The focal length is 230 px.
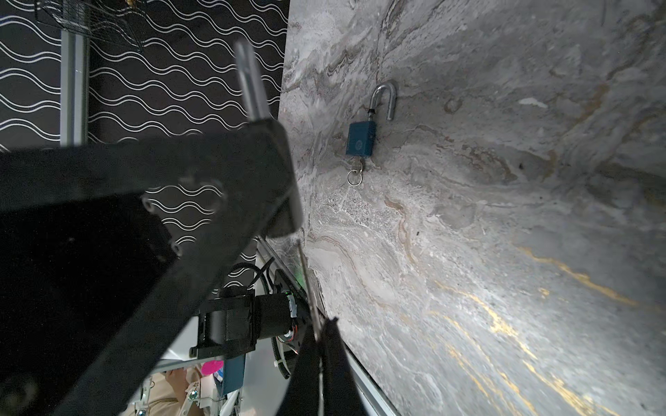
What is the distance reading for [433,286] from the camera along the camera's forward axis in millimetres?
184

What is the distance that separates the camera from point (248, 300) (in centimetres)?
34.8

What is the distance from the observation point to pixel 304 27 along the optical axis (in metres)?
0.455

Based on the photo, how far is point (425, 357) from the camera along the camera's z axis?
0.185 m

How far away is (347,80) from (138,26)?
48.8cm

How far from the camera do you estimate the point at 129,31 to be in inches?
18.78

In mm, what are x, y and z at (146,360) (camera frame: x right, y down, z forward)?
(-35, 30, 47)

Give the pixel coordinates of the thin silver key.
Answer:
(308, 288)

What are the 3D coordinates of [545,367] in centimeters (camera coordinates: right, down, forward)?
(12.0, 8.3, 12.4)

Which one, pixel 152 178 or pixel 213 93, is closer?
pixel 152 178

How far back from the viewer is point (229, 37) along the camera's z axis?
1.848ft

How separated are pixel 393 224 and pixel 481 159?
0.091 meters

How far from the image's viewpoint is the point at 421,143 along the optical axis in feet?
0.663

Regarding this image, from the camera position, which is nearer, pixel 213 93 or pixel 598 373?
pixel 598 373

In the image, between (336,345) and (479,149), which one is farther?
(479,149)

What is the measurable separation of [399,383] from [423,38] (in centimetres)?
28.8

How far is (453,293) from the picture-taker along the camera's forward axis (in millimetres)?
169

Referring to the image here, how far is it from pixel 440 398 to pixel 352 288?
12.3 centimetres
